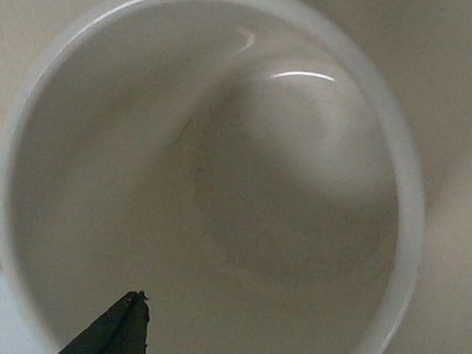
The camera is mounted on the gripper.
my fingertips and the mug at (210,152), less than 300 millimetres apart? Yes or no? yes
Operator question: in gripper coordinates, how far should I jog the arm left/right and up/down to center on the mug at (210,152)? 44 millimetres to the left, then 28 millimetres down
